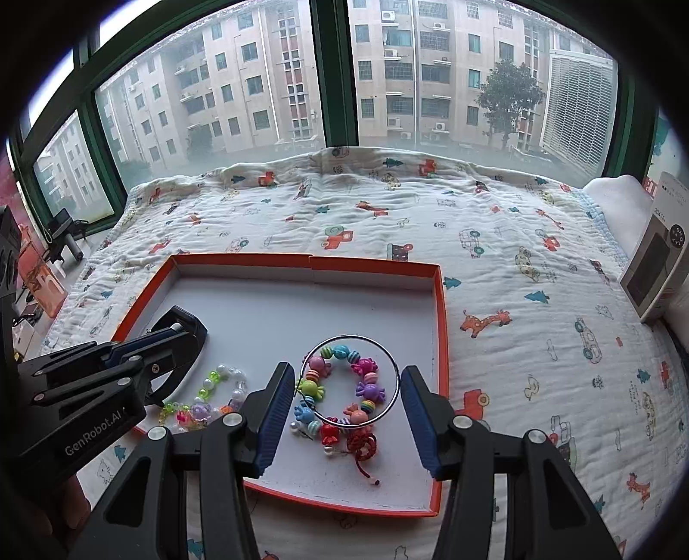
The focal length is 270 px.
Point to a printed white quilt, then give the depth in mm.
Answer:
[517,267], 246 mm

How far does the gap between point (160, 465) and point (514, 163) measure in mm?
591

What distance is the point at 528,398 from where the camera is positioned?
0.510 ft

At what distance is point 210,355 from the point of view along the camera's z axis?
206 mm

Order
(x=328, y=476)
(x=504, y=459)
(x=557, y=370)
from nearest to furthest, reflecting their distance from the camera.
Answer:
1. (x=504, y=459)
2. (x=328, y=476)
3. (x=557, y=370)

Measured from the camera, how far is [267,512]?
0.121 meters

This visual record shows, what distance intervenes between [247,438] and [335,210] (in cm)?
31.4

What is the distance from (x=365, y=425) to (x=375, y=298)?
11.5 centimetres

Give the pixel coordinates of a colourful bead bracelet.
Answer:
(345,388)

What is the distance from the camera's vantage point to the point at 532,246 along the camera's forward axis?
0.872 feet

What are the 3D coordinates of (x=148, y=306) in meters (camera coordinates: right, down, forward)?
(-0.222, 0.010, 0.238)

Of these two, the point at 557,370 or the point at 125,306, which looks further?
the point at 125,306

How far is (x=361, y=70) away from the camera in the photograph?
1.012 ft

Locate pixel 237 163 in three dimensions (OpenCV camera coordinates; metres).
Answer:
(-0.204, -0.254, 0.423)

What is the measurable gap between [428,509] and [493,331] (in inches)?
5.93

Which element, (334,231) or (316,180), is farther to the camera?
(316,180)

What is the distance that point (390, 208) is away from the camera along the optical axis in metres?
0.335

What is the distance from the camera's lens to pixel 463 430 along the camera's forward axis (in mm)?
70

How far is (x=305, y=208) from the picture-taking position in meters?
0.344
